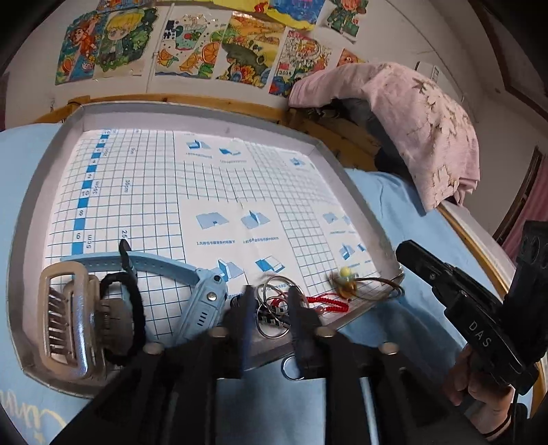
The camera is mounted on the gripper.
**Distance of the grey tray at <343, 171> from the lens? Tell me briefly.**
Around 29.0 centimeters.

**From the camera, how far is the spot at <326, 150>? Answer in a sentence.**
I'd estimate 30.8 centimeters.

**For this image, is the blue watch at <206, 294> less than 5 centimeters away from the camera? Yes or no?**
no

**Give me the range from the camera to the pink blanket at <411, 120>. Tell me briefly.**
Looks like 35.7 centimeters.

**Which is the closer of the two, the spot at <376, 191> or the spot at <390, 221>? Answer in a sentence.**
It's the spot at <390, 221>.

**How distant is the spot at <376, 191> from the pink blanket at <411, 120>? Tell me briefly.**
Looks like 23.6 centimeters.

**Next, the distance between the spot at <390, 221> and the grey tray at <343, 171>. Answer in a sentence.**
They're about 11.3 centimeters apart.

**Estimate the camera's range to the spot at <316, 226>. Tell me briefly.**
Approximately 23.0 centimeters.

